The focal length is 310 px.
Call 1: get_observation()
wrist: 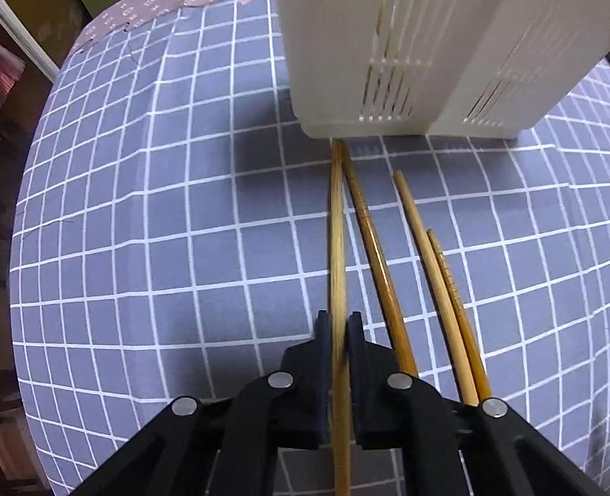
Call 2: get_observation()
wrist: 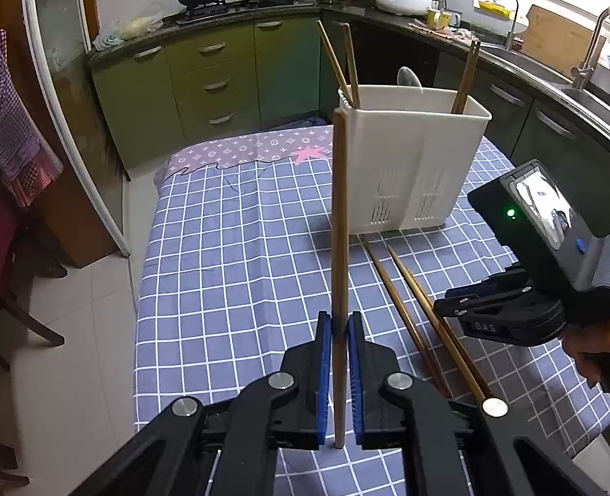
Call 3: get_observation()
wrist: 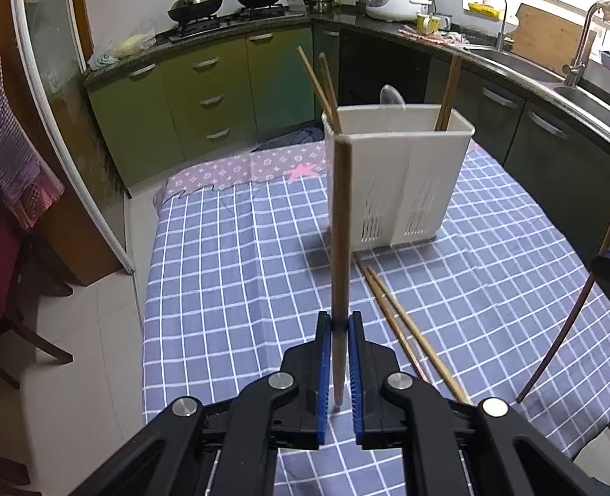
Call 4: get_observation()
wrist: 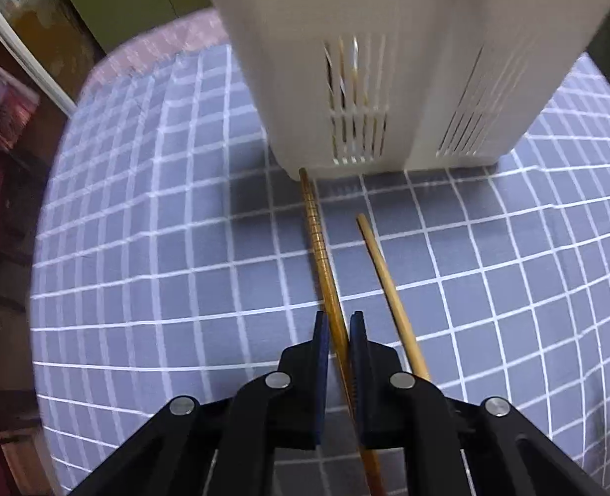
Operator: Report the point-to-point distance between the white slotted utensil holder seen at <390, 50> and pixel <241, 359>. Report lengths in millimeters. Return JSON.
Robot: {"value_mm": 151}
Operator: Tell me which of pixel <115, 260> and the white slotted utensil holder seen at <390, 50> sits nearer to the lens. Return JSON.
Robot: {"value": "white slotted utensil holder seen at <390, 50>"}
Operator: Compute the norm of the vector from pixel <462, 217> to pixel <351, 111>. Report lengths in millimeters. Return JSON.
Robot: {"value_mm": 89}
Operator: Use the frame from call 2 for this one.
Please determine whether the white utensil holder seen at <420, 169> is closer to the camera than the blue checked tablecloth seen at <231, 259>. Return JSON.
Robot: {"value": true}
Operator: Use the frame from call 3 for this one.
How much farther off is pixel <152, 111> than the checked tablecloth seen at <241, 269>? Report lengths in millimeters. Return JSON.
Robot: {"value_mm": 1007}
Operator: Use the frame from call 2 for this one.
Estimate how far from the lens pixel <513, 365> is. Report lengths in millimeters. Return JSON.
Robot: {"value_mm": 236}
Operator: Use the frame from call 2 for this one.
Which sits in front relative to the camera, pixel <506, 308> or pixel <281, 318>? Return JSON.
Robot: {"value": "pixel <506, 308>"}
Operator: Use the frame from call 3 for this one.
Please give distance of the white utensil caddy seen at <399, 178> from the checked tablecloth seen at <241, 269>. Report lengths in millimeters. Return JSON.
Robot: {"value_mm": 206}
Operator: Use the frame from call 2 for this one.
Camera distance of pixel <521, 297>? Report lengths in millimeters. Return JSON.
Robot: {"value_mm": 171}
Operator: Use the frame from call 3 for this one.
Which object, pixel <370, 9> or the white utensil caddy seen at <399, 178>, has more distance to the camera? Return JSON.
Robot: {"value": "pixel <370, 9>"}
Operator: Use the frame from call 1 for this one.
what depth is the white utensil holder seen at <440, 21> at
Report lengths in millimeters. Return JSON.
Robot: {"value_mm": 70}
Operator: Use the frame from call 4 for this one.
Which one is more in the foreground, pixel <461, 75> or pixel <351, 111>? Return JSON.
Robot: {"value": "pixel <461, 75>"}
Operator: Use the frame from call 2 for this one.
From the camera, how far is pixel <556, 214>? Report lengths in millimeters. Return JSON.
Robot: {"value_mm": 146}
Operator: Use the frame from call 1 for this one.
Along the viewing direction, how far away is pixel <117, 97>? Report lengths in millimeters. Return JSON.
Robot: {"value_mm": 174}
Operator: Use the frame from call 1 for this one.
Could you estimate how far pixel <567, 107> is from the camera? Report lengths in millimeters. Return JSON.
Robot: {"value_mm": 150}
